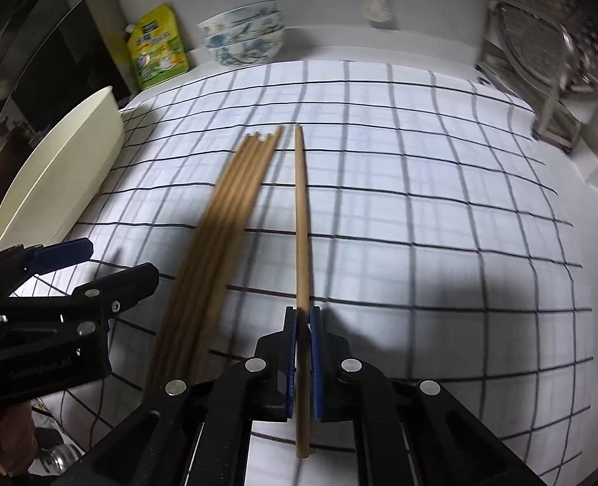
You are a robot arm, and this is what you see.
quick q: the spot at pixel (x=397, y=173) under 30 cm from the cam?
yes
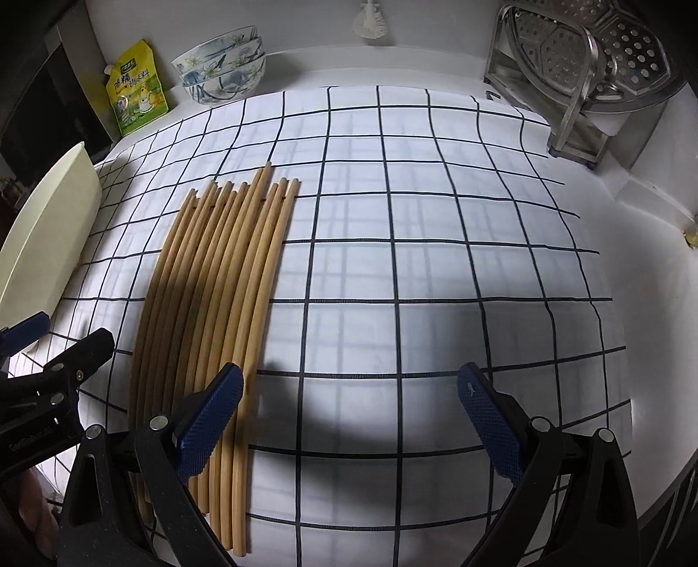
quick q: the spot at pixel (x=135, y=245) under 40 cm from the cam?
yes
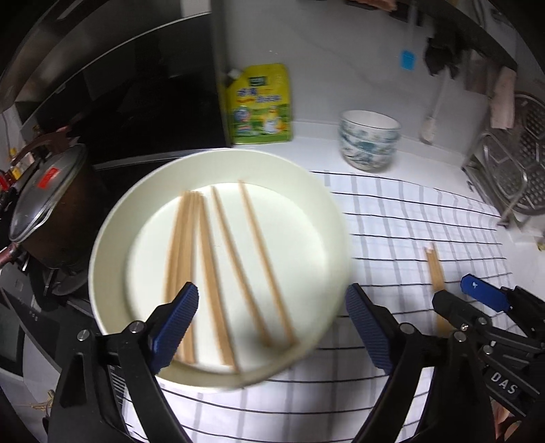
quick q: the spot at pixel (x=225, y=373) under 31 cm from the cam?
yes
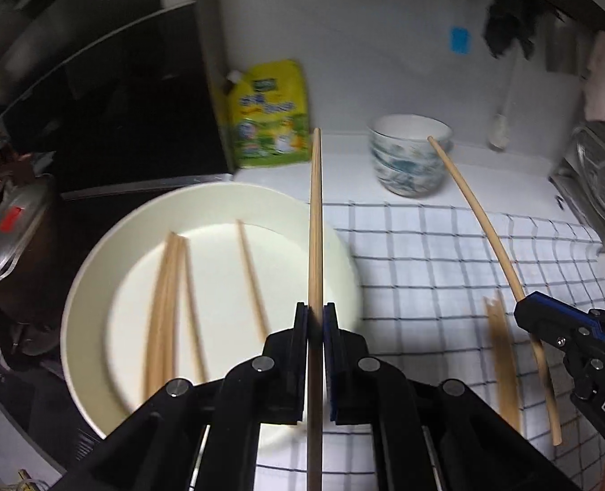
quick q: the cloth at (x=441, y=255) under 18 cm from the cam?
no
